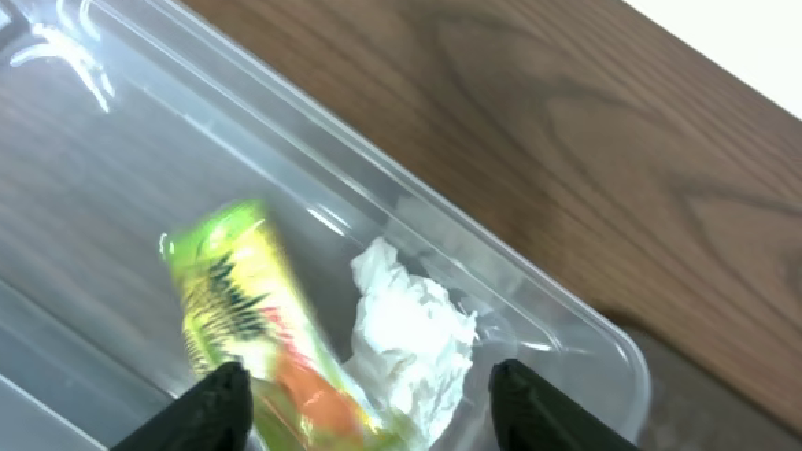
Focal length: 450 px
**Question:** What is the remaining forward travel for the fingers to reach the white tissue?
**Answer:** 78 millimetres

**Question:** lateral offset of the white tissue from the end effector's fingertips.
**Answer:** right 10 millimetres

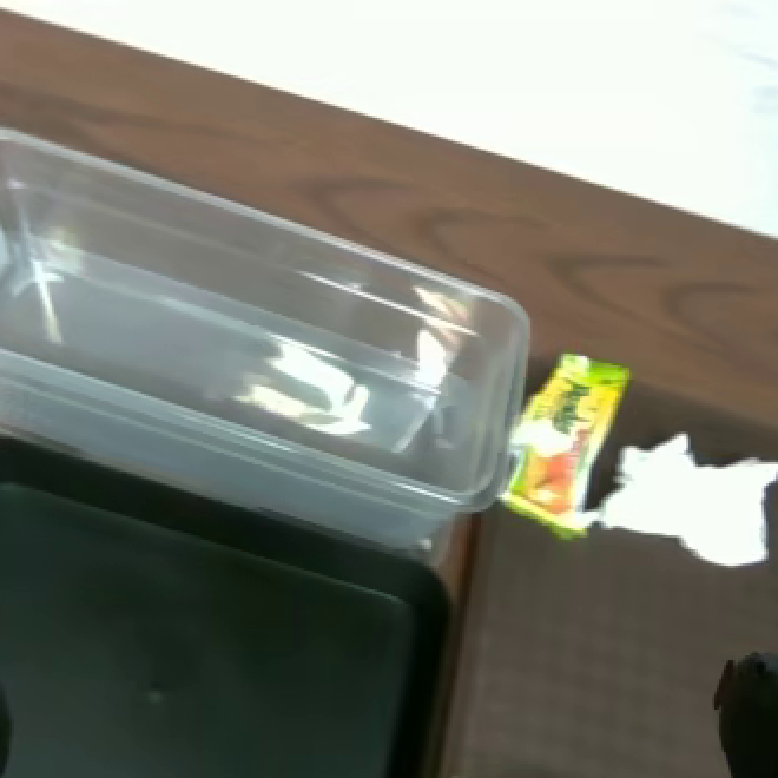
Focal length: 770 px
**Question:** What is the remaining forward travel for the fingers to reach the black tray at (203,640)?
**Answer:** 240 millimetres

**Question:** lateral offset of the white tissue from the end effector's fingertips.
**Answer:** right 202 millimetres

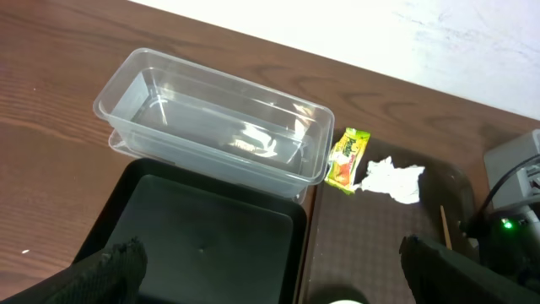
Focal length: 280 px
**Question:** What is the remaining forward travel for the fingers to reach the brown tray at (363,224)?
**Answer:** 284 millimetres

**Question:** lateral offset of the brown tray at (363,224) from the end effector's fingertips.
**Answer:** right 151 millimetres

